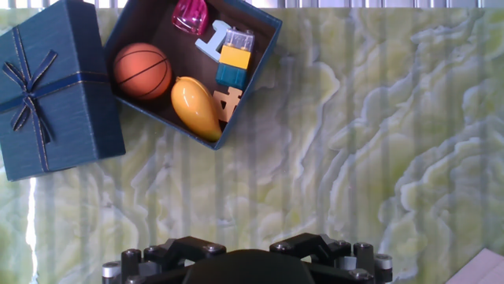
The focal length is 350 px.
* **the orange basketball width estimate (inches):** 2.2
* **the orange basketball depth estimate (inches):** 14.4
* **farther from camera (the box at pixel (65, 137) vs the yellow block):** yellow block
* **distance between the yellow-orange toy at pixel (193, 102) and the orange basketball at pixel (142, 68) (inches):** 2.5
